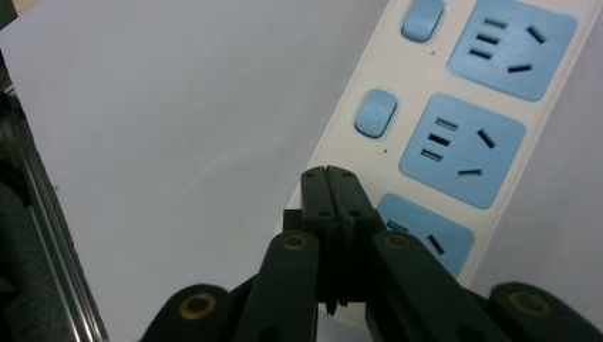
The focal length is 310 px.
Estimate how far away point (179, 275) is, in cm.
15.9
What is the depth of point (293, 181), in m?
0.153
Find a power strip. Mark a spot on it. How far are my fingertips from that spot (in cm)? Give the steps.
Where the fingertips would meet: pixel (327, 191), depth ≈ 11.4 cm
Power strip: pixel (457, 136), depth ≈ 11.2 cm
Ahead = object depth − fingertip depth = 11.2 − 11.4 = -0.2 cm
Right of the fingertips ≈ 4.7 cm
Down from the fingertips ≈ -2.0 cm
Distance = √(ahead² + right² + down²) = √((-0.2)² + 4.7² + (-2.0)²) = 5.1 cm
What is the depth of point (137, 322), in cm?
16.0
